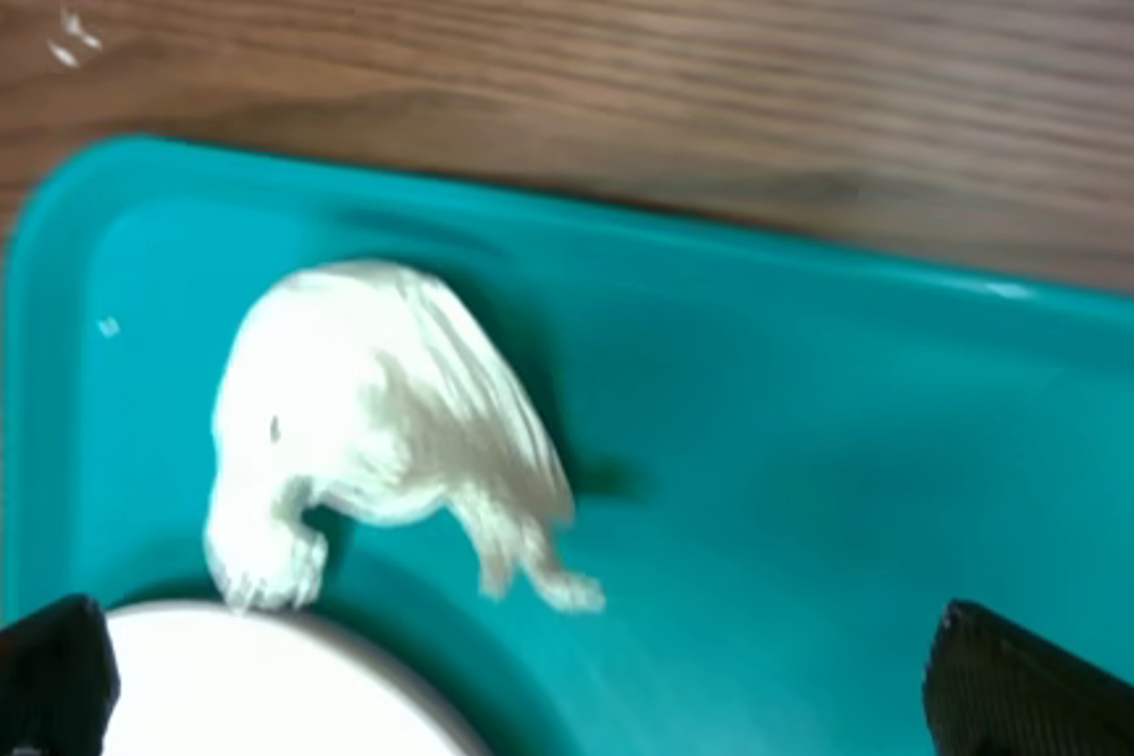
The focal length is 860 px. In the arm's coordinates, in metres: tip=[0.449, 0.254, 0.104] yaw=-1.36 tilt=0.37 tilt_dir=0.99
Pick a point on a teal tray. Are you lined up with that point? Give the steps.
Teal tray: at (880, 437)
Going straight down, the gripper lands at: (642, 407)
Offset right in the image ≈ 0.052 m
Offset up in the image ≈ -0.002 m
Image right, in the arm's axes = (cos(yaw), sin(yaw)) = (cos(-1.36), sin(-1.36)) = (0.209, -0.978)
Image up, in the arm's axes = (-sin(yaw), cos(yaw)) = (0.978, 0.209)
Move = offset right · image right + offset up · image up = 0.052 · (0.209, -0.978) + (-0.002) · (0.978, 0.209) = (0.009, -0.051) m
Target = tip + move = (0.449, 0.254) + (0.009, -0.051) = (0.458, 0.203) m
Distance to move = √(0.009² + (-0.051)²) = 0.052 m
Lined up (within 0.02 m)? 0.052 ≥ 0.02, so no
